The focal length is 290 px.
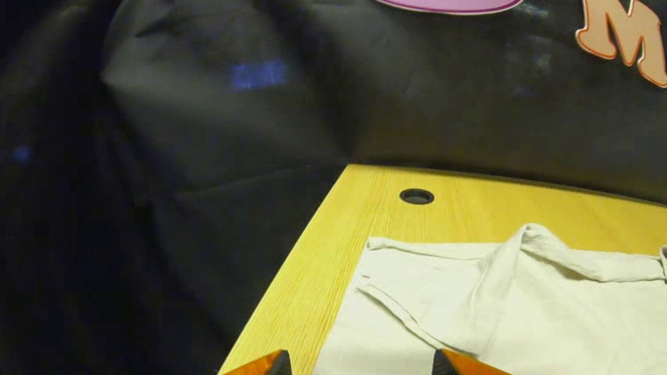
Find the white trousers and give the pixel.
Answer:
[551,319]

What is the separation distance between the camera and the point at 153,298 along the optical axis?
0.472m

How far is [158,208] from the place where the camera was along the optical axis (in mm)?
511

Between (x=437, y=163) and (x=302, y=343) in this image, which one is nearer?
(x=302, y=343)

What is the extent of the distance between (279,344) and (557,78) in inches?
22.83

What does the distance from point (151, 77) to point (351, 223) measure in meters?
0.473

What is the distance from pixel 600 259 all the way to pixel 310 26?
0.561m

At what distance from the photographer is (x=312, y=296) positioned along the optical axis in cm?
23.4

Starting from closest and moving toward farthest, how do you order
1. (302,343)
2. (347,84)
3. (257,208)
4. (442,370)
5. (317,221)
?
(442,370), (302,343), (317,221), (347,84), (257,208)

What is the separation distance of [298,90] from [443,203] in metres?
0.321

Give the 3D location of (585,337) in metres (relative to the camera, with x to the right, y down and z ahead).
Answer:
(0.207, 0.129, 0.133)

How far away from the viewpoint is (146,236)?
1.618ft

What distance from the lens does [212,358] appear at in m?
0.557

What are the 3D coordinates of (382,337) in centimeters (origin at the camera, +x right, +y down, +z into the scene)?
(3.4, 12.4, 18.0)

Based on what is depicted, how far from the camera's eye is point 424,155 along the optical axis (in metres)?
0.516

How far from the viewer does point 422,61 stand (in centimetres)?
40.6

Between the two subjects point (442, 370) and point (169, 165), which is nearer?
point (442, 370)

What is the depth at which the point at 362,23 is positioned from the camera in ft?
1.263
